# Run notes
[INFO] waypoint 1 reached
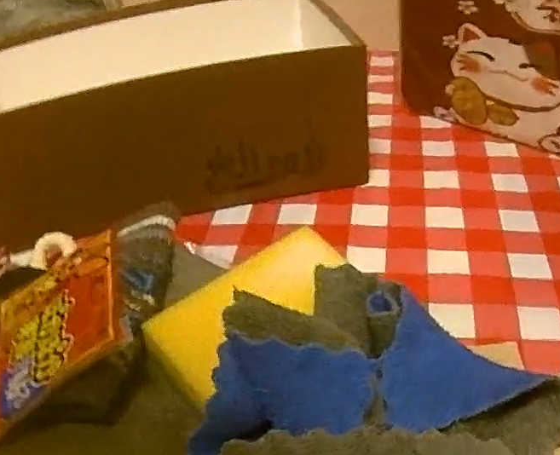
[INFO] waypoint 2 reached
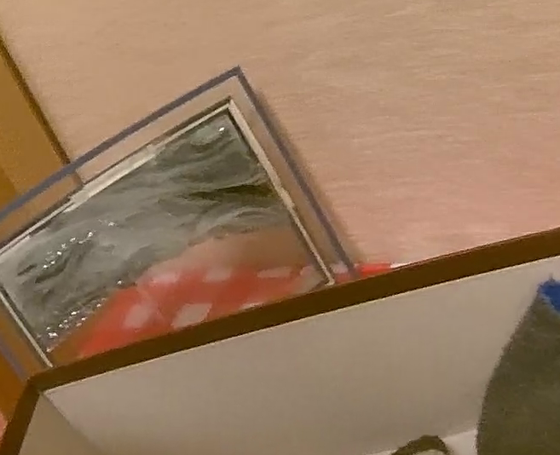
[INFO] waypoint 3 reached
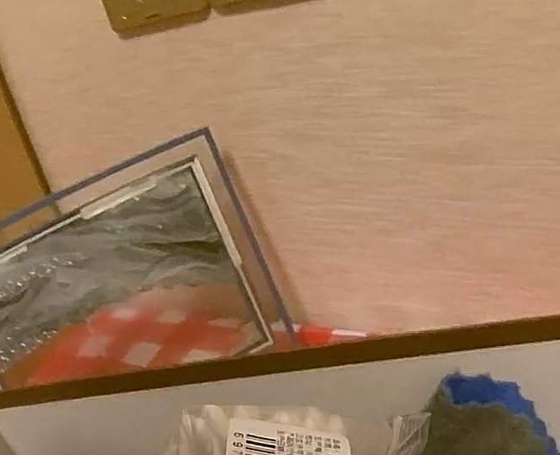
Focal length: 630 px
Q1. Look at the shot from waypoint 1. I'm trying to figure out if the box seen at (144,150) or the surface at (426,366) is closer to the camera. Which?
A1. the surface at (426,366)

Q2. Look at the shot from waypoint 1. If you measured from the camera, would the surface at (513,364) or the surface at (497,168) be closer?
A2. the surface at (513,364)

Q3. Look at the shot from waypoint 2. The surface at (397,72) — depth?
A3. around 38.9 centimetres

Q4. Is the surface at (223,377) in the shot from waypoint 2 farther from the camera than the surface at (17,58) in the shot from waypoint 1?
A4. nope

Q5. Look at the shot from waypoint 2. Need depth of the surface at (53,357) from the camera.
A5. around 36.8 centimetres

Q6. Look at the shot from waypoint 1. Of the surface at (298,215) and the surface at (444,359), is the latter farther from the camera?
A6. nope

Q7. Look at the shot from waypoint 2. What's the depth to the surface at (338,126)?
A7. around 42.7 centimetres

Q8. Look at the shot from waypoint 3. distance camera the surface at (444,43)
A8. around 35.2 centimetres

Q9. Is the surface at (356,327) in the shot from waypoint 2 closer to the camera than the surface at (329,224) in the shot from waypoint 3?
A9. yep

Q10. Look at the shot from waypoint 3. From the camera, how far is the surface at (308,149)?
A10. around 42.9 centimetres

